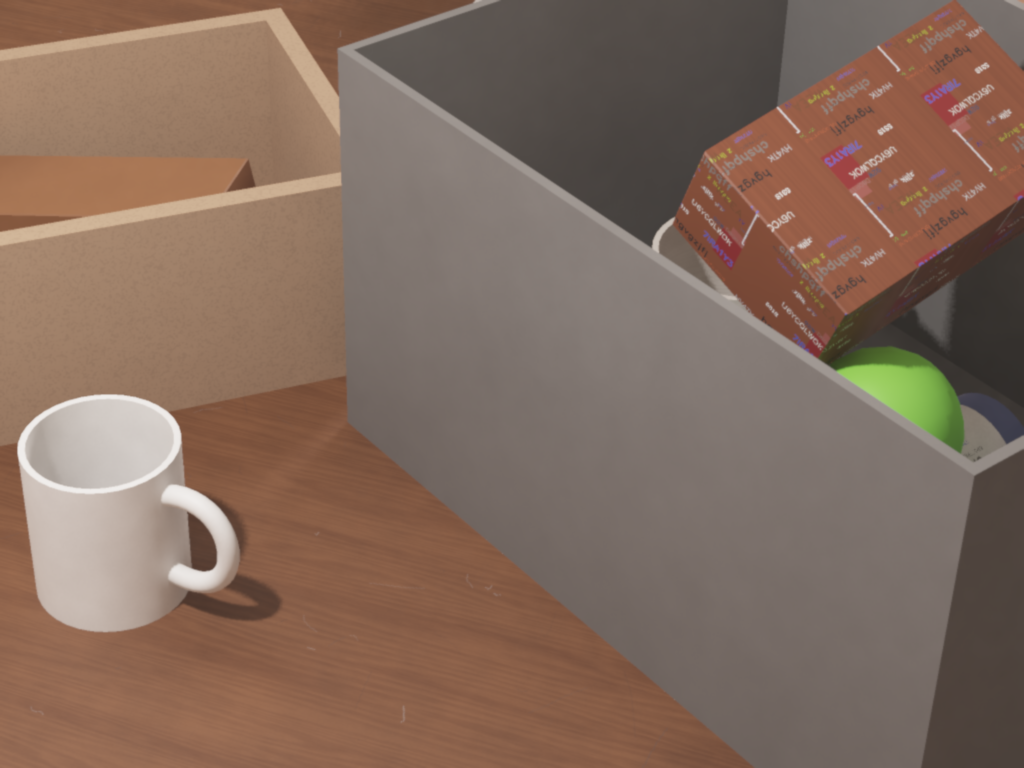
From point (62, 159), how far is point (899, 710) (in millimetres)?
589

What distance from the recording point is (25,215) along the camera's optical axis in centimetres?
119.9

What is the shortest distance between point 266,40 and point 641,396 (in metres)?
0.446

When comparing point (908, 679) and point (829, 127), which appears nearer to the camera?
point (908, 679)

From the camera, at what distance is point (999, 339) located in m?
1.201

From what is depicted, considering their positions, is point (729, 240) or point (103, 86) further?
point (103, 86)

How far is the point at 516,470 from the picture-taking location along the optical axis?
3.491 ft

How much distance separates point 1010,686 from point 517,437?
10.37 inches

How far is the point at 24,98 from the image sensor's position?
1267 mm

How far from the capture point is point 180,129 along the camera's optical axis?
4.312 ft

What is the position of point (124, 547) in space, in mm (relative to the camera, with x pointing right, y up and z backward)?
(-176, -74, -1025)

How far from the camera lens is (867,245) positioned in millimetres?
984

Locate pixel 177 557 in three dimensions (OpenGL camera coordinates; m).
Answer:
(-0.157, -0.081, -1.054)

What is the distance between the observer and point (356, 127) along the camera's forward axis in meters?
1.069

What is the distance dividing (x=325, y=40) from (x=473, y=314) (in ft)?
1.765

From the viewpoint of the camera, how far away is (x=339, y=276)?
118.1 centimetres

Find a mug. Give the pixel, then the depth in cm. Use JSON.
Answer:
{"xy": [118, 530], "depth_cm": 101.8}

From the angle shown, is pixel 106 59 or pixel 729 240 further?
pixel 106 59
